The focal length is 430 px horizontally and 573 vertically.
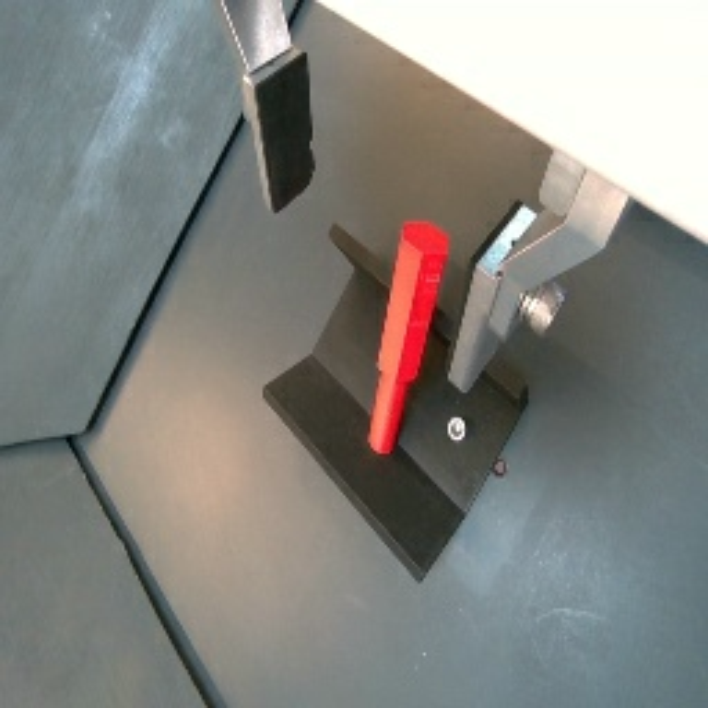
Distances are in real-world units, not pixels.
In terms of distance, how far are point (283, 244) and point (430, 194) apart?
0.352ft

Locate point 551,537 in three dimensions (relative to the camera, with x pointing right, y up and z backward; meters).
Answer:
(0.105, -0.070, -0.218)

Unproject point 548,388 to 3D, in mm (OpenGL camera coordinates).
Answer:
(108, -14, -229)

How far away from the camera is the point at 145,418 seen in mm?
342

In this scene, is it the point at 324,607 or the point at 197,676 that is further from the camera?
the point at 197,676

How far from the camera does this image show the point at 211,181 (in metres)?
0.351

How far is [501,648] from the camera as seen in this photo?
22.0 cm

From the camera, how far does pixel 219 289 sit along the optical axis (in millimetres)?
331

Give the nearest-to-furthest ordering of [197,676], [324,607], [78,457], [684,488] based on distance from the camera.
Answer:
[684,488], [324,607], [197,676], [78,457]

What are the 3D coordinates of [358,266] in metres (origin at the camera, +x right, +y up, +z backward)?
(0.007, 0.038, -0.250)

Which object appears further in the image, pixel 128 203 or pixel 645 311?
pixel 128 203

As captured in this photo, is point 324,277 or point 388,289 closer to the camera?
point 388,289

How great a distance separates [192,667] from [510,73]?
0.325 metres

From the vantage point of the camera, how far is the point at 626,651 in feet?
0.653

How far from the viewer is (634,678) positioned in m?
0.197

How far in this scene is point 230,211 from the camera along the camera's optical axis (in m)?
0.337

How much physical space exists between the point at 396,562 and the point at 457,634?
1.65 inches

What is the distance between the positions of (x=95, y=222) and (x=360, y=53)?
0.223m

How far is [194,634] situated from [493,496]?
212mm

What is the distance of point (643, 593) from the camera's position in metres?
0.200

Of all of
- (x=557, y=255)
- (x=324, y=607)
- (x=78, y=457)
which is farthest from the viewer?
(x=78, y=457)

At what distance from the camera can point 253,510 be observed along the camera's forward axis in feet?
0.952

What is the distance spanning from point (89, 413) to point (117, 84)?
19.7cm
